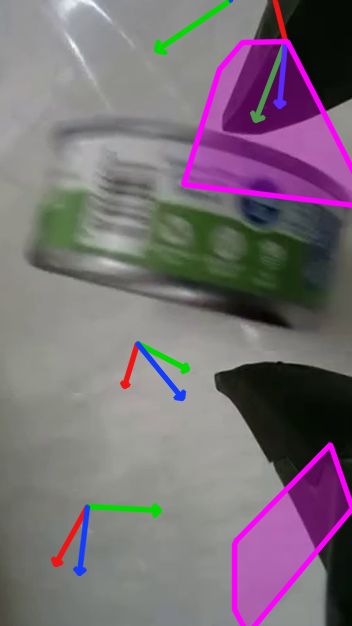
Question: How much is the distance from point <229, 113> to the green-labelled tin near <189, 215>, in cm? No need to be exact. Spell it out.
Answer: Three centimetres.

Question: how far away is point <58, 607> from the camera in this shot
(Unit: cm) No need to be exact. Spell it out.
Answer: Nineteen centimetres.

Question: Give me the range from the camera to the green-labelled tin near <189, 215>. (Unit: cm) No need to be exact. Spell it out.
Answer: Nine centimetres.

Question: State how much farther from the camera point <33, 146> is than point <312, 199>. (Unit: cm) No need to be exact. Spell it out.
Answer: Fourteen centimetres.

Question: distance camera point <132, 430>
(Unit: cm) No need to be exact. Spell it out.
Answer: Nineteen centimetres.

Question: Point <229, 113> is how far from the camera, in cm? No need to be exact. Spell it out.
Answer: Nine centimetres.

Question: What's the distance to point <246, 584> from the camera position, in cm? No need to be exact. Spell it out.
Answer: Sixteen centimetres.

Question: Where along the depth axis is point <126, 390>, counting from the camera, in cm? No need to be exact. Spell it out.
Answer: Nineteen centimetres.

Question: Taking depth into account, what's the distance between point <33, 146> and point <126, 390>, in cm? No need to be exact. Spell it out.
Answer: Fifteen centimetres.

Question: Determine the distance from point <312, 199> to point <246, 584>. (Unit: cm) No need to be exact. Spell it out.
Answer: Fourteen centimetres.

